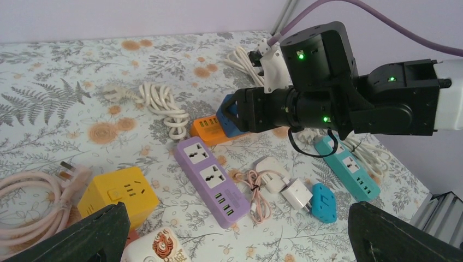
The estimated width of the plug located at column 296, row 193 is 0.042 meters.
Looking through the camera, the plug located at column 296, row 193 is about 0.424 meters away.
